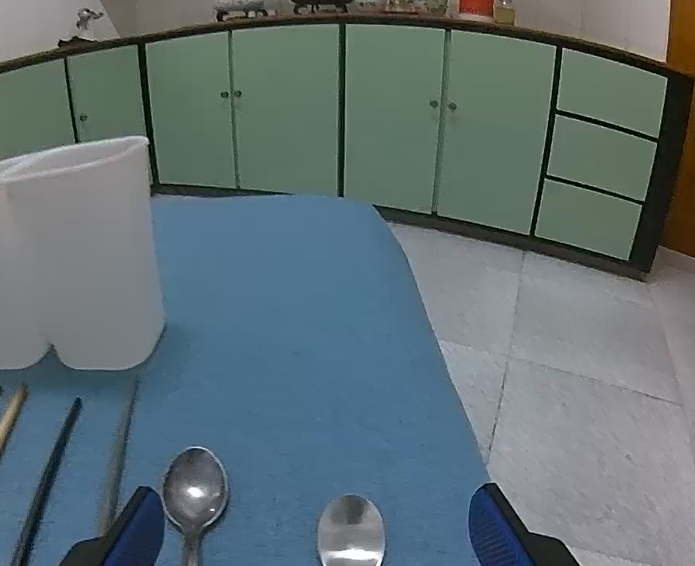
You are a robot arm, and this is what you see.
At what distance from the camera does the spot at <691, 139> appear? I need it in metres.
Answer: 1.669 metres
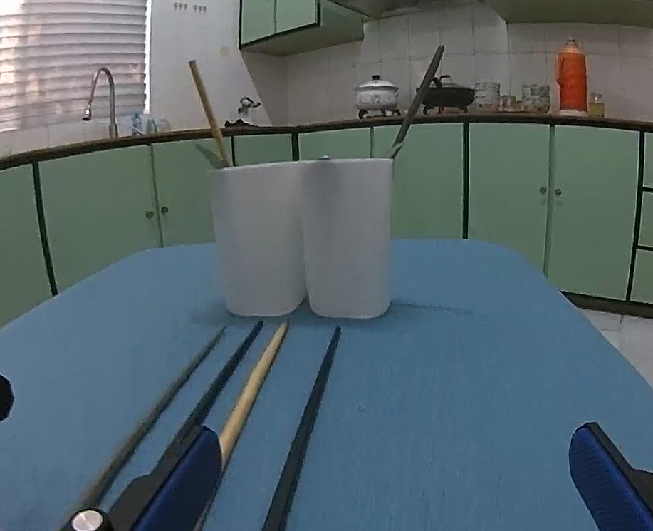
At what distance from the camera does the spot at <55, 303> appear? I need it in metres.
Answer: 0.444 metres
